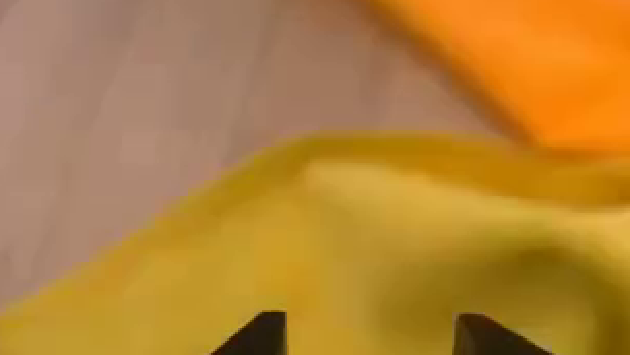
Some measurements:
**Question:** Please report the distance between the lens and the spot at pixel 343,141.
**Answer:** 8.4 inches

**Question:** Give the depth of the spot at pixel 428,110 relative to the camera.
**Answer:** 8.9 inches

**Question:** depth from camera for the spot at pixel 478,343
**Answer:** 3.8 inches

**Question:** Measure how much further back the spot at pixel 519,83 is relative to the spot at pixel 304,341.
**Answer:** 1.7 inches

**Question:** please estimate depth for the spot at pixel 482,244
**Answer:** 7.2 inches

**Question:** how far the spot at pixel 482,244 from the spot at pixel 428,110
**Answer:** 2.3 inches

